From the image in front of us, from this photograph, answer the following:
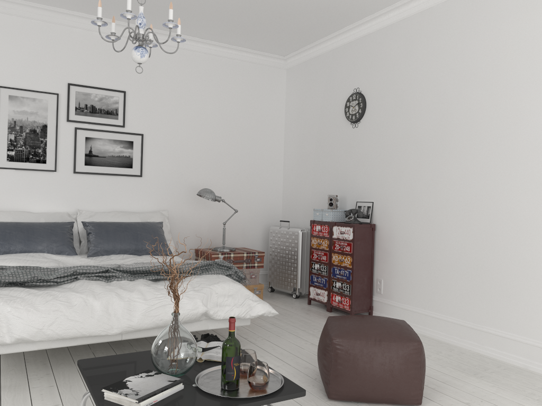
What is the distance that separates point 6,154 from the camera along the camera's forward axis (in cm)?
463

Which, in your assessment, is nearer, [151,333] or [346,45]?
[151,333]

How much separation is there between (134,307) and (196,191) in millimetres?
2774

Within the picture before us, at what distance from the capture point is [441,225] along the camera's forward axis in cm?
400

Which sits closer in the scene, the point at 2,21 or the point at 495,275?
the point at 495,275

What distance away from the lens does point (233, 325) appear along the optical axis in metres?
2.01

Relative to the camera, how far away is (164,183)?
5.45m

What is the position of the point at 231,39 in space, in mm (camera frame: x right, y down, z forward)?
(-467, -1932, 5553)

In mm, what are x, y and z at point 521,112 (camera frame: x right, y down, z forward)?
(1821, -660, 3410)

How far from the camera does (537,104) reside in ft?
10.9

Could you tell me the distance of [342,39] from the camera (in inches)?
205

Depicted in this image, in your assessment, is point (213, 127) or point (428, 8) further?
point (213, 127)

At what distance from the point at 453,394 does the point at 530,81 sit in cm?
223

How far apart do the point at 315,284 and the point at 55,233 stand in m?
2.65

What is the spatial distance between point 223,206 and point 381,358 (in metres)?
3.55

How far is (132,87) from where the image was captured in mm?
5242

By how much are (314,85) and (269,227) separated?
189 cm

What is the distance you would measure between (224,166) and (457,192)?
114 inches

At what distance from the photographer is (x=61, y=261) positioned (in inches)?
162

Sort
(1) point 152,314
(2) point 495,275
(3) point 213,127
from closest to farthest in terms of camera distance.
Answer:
(1) point 152,314, (2) point 495,275, (3) point 213,127

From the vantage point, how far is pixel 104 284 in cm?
318

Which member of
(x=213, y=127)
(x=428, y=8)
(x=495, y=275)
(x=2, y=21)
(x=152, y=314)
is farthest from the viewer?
(x=213, y=127)

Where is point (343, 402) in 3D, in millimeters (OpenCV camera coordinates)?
(412, 1128, 2657)
